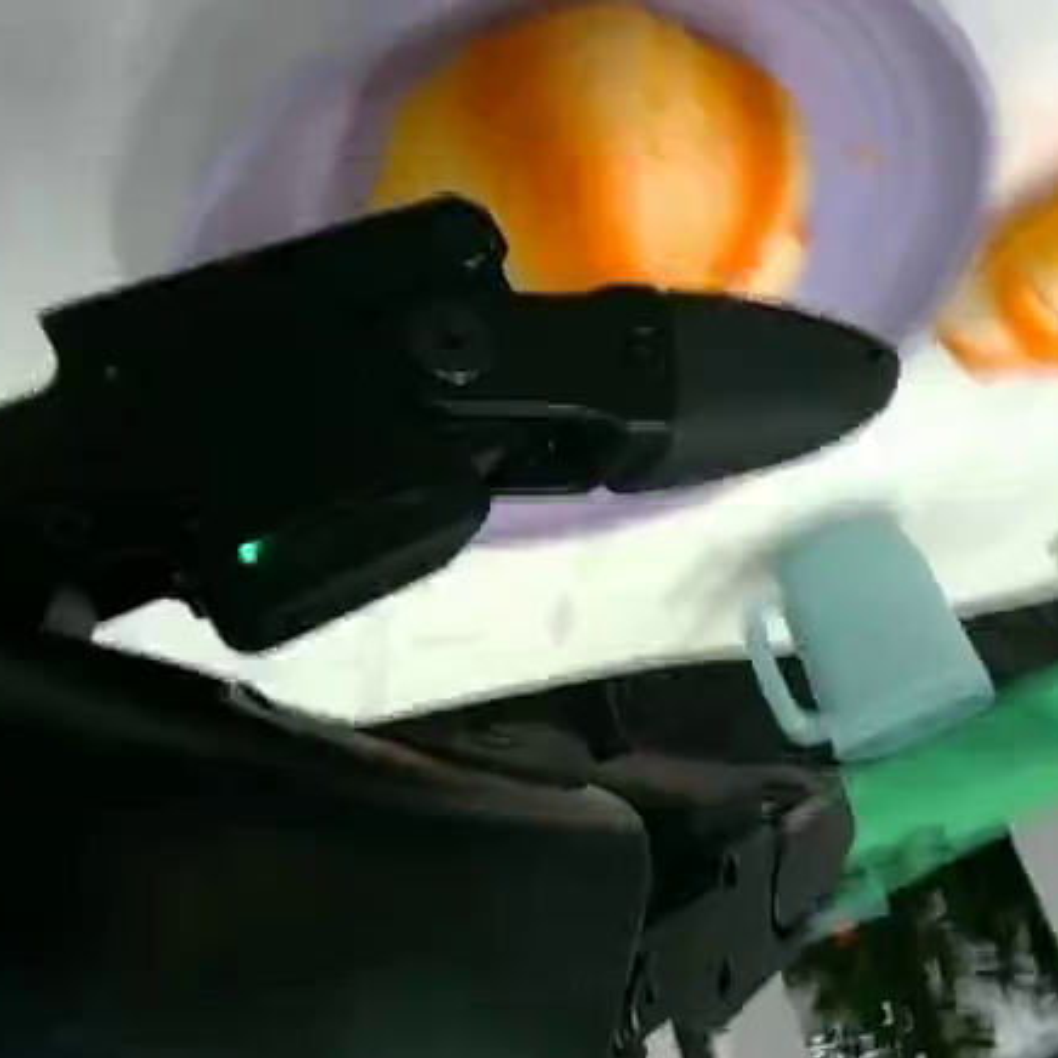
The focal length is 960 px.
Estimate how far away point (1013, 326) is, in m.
0.291
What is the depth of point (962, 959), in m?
4.095
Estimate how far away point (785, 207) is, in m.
0.198
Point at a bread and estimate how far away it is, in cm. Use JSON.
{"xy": [629, 151], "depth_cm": 17.6}
